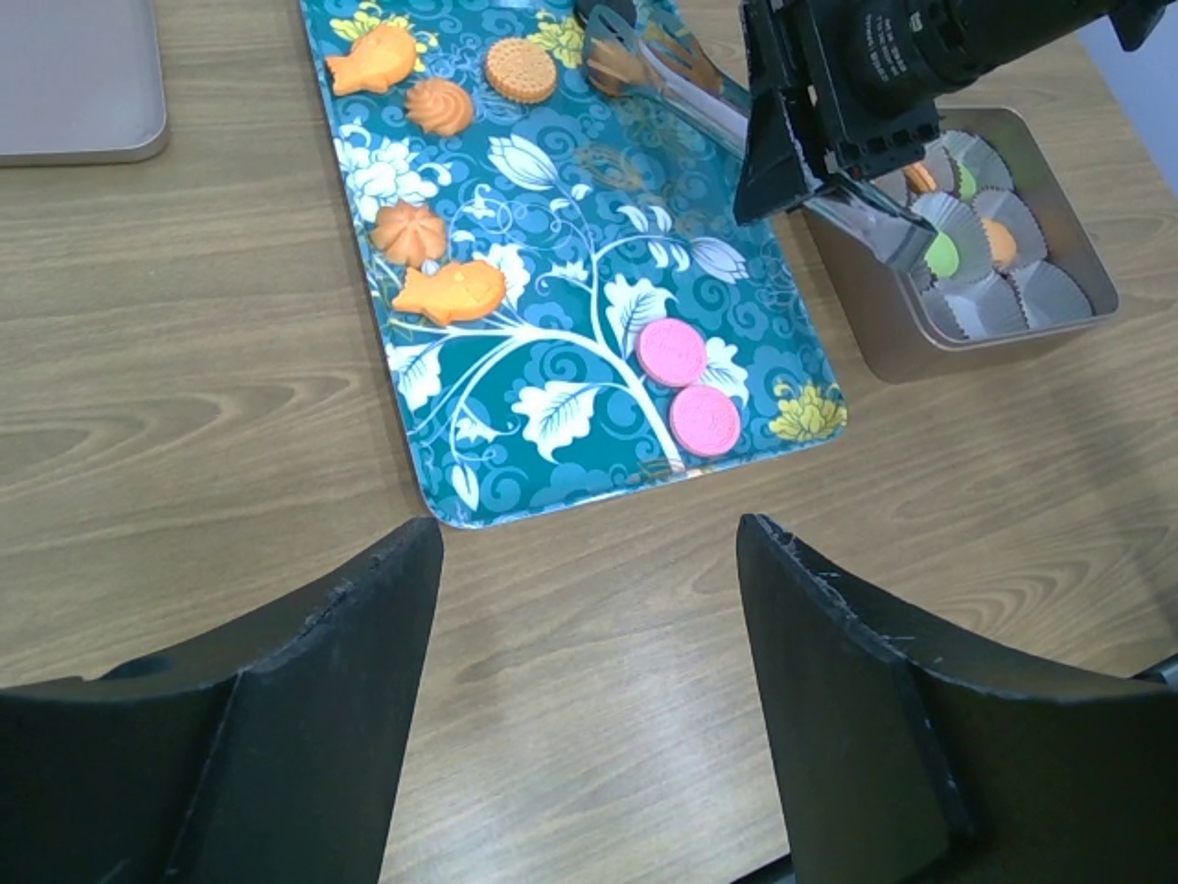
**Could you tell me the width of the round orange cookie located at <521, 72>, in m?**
Approximately 0.046 m.

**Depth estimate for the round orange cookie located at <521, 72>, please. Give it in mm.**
459 mm from the camera.

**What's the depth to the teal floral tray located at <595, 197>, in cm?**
Depth: 45.7 cm.

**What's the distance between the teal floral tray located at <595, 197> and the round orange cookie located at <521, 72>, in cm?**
9.4 cm

